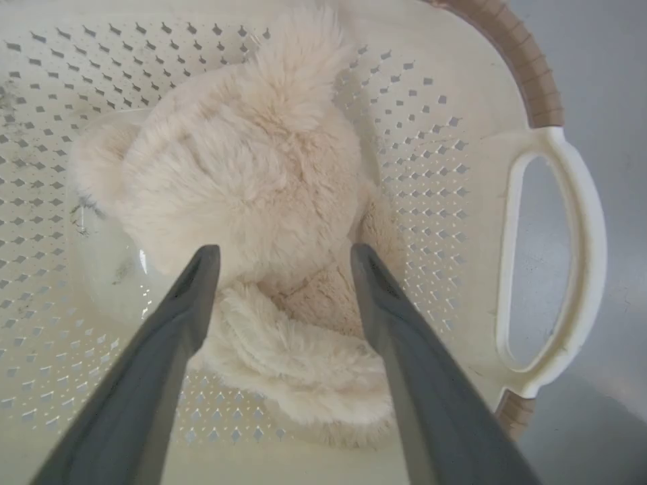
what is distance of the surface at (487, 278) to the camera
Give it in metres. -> About 0.177 metres.
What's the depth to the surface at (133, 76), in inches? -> About 7.1 inches from the camera.
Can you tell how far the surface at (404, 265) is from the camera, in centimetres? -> That's 25.9 centimetres.
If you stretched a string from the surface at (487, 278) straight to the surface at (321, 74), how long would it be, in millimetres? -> I'd say 130 millimetres.
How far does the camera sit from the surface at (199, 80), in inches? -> Close to 5.8 inches.
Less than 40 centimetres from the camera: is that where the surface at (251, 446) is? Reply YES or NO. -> YES
